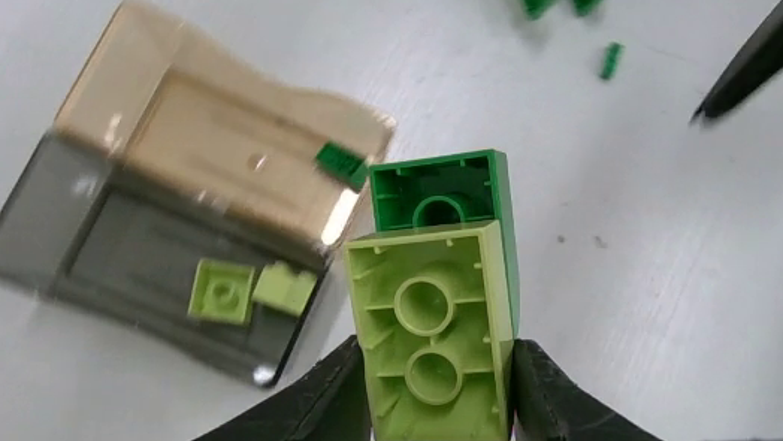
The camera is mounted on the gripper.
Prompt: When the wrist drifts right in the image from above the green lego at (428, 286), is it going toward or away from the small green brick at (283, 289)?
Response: away from

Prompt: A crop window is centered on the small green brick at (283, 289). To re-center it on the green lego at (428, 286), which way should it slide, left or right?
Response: right

